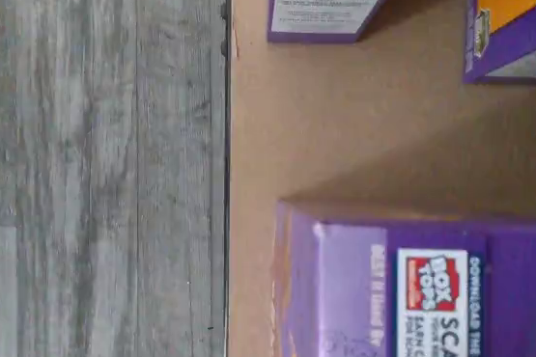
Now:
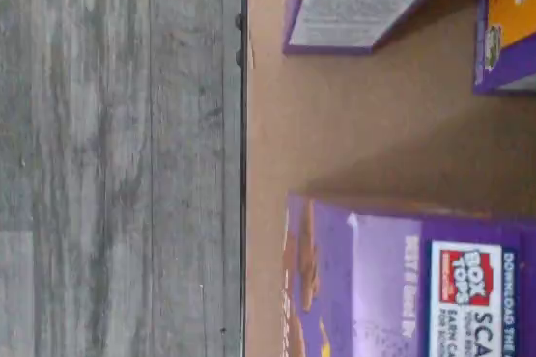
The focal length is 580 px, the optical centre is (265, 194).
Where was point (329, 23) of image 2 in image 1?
[309, 5]
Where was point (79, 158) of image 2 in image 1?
[64, 153]
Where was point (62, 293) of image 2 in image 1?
[46, 290]
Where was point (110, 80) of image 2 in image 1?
[96, 73]
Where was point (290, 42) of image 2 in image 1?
[271, 29]
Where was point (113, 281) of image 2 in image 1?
[98, 278]
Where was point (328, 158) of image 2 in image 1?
[314, 150]
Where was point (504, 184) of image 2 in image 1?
[496, 177]
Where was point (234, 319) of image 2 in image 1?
[221, 318]
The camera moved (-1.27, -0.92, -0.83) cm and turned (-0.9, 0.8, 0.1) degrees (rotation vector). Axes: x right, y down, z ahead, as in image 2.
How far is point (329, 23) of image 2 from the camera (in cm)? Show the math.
Same point in image 1: (309, 5)
Lens distortion: small
Without the rotation = (309, 5) rotated by (0.9, -0.8, -0.1) degrees = (301, -5)
Disparity in x = 301 − 329 = -28 px
Pixels from centre = 301 − 265 = 36 px
Depth = (focal length × move right − pixels from centre × move ahead) ÷ disparity = (580 × (-1.27) − 36 × (-0.83)) ÷ (-28) = (-736.6 − (-29.88)) ÷ (-28) = -706.72 ÷ (-28) = 25.2 cm
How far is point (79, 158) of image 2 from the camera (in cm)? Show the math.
Same point in image 1: (64, 153)
Lens distortion: small
Without the rotation = (64, 153) rotated by (0.9, -0.8, -0.1) degrees = (55, 144)
Disparity in x = 55 − 79 = -24 px
Pixels from centre = 55 − 265 = -210 px
Depth = (focal length × move right − pixels from centre × move ahead) ÷ disparity = (580 × (-1.27) − (-210) × (-0.83)) ÷ (-24) = (-736.6 − 174.3) ÷ (-24) = -910.9 ÷ (-24) = 38.0 cm
